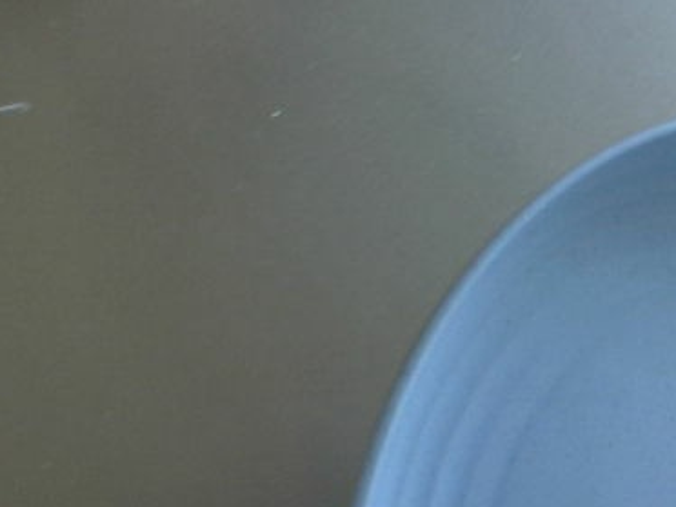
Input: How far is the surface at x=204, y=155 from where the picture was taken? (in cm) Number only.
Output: 27.8
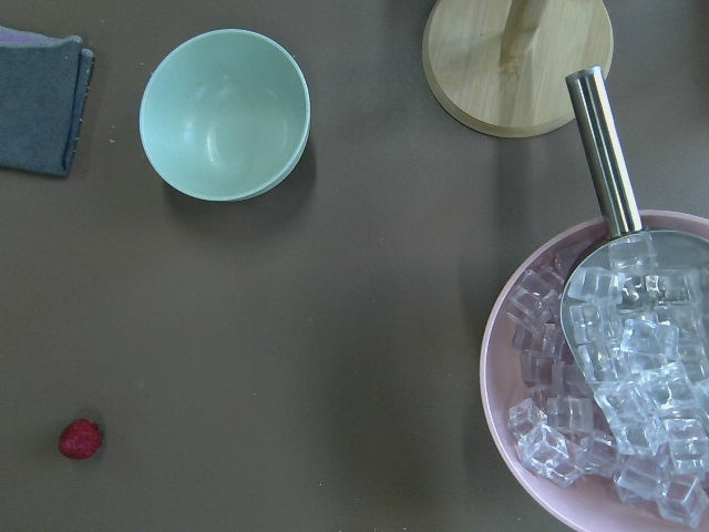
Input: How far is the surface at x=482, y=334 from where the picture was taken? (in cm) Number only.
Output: 40.5
